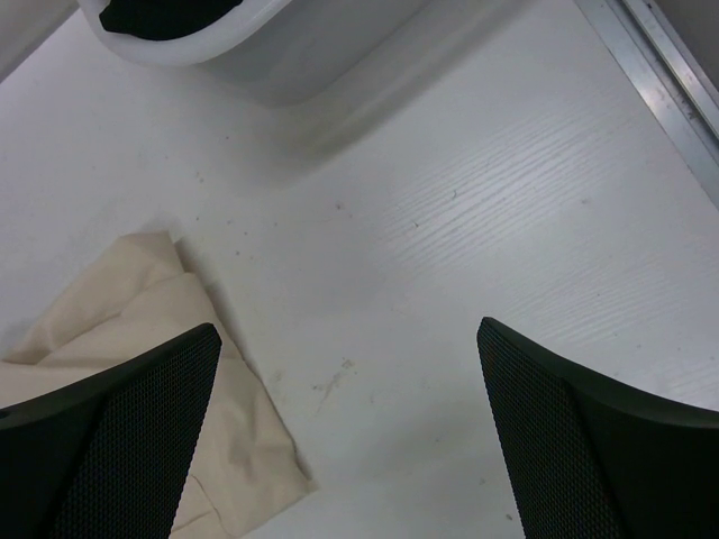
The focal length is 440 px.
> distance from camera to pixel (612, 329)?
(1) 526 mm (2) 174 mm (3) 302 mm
3
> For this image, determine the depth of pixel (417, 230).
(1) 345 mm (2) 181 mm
1
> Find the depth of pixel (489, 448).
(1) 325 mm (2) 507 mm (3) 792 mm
1
